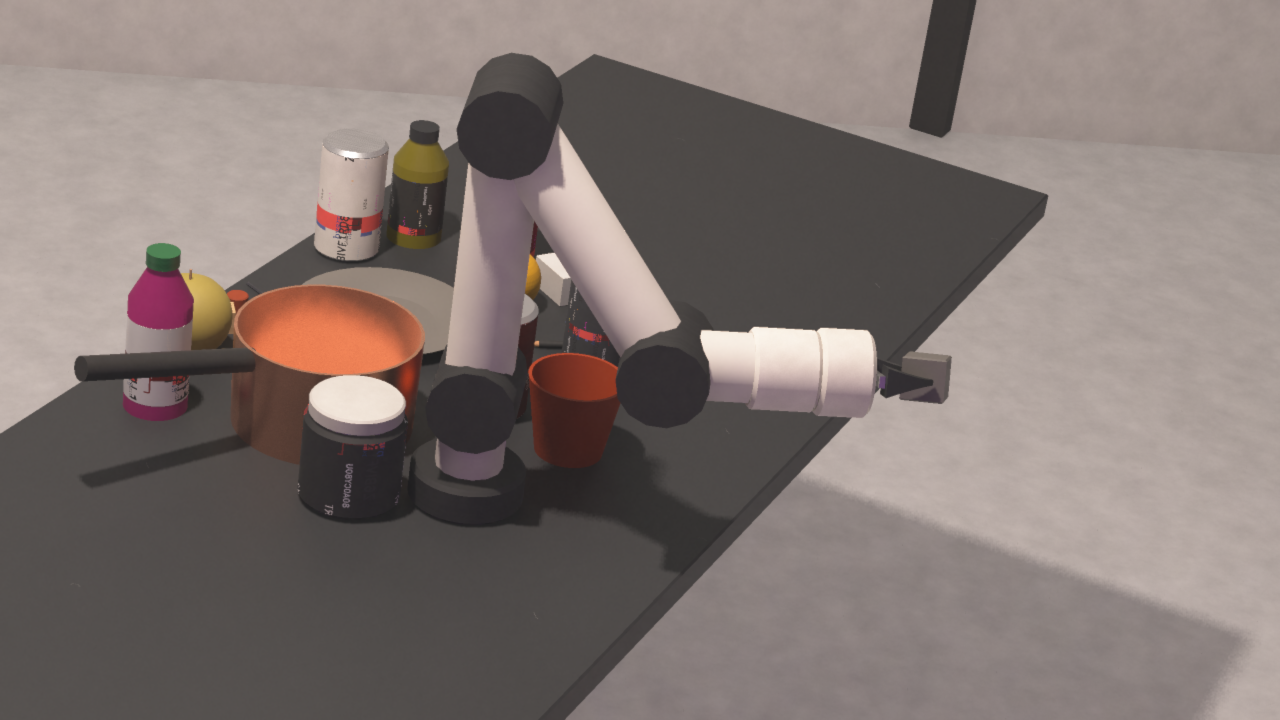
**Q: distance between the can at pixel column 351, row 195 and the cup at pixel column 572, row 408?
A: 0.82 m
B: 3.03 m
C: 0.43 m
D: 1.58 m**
C

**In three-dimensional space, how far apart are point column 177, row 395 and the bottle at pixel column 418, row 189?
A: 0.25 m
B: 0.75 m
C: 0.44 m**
C

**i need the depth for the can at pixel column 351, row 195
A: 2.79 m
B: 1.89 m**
A

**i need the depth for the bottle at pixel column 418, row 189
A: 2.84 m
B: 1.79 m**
A

